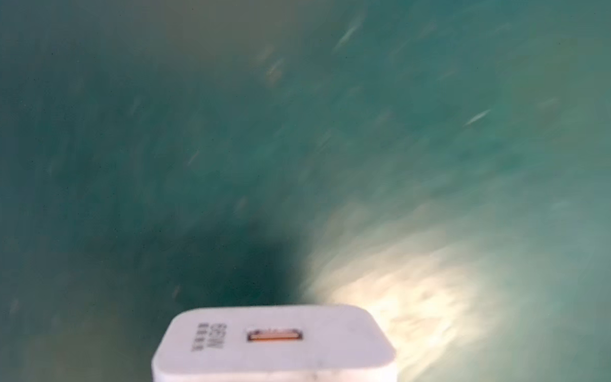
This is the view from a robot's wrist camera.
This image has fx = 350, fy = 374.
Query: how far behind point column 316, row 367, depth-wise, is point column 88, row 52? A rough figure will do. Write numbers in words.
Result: Four centimetres
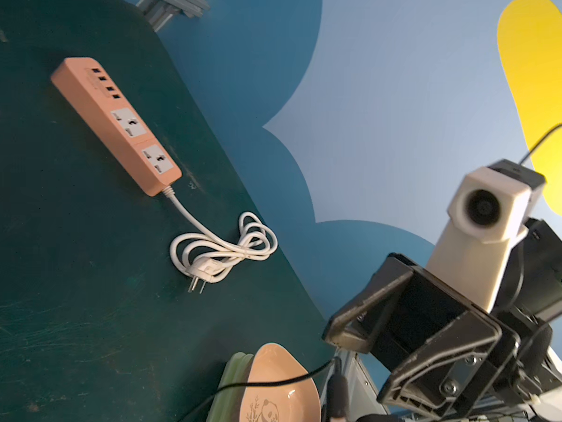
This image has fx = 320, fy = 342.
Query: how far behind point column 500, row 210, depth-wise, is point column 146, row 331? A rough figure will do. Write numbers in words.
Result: Nineteen centimetres
